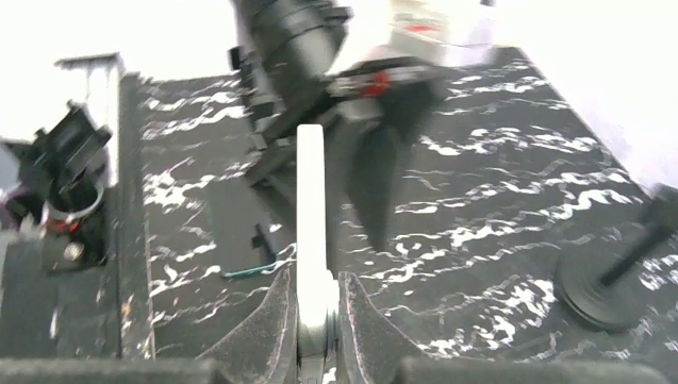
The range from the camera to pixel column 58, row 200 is 20.5 inches.
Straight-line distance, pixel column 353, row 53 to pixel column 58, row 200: 17.7 inches.
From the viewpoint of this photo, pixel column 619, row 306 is 21.2 inches away.
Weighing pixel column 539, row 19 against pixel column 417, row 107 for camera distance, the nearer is pixel column 417, row 107.
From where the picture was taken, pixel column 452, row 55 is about 7.8 inches away.
